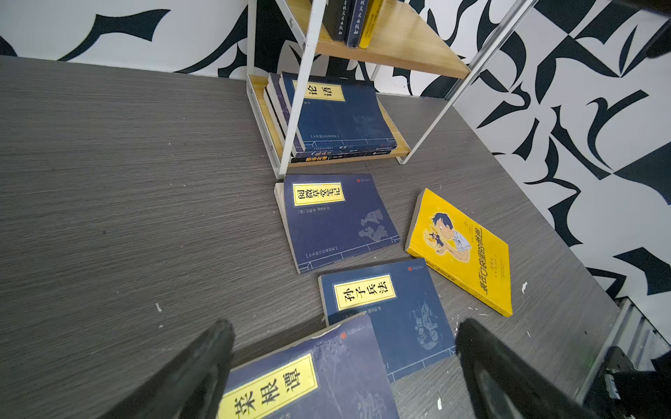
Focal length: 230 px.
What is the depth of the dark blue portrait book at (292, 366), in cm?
24.8
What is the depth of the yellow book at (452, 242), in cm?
42.4
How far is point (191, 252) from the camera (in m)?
0.277
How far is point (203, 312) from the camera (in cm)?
25.2
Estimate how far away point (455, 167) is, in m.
0.611
